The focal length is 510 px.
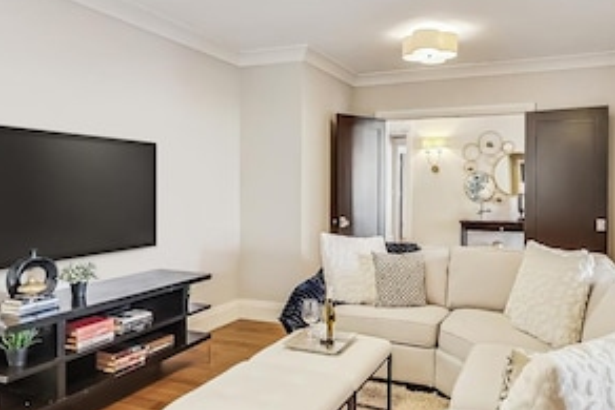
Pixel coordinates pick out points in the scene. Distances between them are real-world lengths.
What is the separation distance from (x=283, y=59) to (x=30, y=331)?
10.1 feet

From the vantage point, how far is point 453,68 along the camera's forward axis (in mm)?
5183

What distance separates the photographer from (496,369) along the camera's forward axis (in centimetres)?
235

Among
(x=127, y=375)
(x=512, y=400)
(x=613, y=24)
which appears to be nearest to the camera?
(x=512, y=400)

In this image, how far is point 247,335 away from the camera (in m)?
4.47

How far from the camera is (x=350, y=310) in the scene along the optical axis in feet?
11.5

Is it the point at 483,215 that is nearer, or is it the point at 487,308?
the point at 487,308

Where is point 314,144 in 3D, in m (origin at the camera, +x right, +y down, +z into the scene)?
(0.10, -0.60, 4.93)

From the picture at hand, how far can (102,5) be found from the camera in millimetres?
3451

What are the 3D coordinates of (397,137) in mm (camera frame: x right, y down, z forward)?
(1450, -1074, 7985)

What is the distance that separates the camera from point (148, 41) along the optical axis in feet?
12.7

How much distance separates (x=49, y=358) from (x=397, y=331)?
195 cm

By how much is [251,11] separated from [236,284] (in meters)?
2.54

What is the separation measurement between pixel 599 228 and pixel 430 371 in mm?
2456

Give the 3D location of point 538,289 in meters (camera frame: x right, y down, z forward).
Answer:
(1.34, 0.48, 2.90)

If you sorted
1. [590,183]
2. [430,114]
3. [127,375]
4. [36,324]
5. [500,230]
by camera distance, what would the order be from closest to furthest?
[36,324]
[127,375]
[590,183]
[430,114]
[500,230]

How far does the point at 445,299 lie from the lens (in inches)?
141

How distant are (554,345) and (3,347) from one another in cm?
287

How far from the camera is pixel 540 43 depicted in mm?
4289

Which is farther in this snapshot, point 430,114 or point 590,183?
point 430,114

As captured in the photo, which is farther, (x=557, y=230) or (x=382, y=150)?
(x=382, y=150)

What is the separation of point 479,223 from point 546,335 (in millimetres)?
5098

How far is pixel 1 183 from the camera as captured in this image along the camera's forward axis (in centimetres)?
287
